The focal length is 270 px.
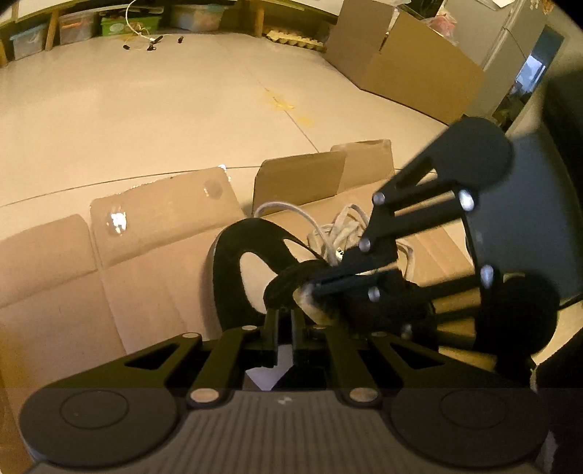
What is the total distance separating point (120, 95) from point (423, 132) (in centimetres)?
82.7

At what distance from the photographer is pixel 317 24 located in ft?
3.27

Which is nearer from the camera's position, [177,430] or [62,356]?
[177,430]

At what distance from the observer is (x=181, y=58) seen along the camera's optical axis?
21.74 inches

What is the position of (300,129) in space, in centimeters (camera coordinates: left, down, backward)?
(-3.0, -21.8, -44.9)

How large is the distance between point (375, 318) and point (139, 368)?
0.405 ft

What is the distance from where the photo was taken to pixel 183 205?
250mm

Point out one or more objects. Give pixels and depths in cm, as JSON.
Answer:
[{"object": "black-and-white shoe", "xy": [233, 278], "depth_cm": 18.5}, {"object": "flattened cardboard sheet", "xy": [152, 278], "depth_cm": 21.3}]

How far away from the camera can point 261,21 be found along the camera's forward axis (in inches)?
33.14

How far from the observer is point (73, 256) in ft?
0.62

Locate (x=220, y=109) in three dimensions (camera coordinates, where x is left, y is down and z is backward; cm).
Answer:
(11.0, -25.0, -41.8)

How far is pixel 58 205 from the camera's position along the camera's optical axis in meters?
0.22

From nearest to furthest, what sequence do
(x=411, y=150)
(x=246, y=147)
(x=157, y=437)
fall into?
(x=157, y=437)
(x=246, y=147)
(x=411, y=150)

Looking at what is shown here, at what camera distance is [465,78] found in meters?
0.74

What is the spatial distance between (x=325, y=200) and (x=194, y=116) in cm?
25.7

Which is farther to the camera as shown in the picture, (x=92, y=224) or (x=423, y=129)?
(x=423, y=129)

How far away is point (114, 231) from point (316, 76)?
2.531ft

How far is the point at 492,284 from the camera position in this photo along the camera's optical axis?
0.10 metres
